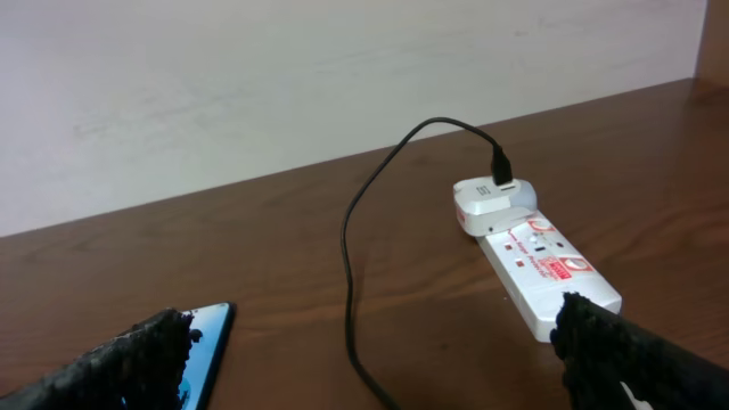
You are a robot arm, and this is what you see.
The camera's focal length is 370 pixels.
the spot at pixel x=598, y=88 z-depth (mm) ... 594
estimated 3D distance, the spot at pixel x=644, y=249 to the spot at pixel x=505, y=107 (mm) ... 348
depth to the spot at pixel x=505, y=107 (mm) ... 599
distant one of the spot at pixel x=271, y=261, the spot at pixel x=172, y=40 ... spot at pixel x=172, y=40
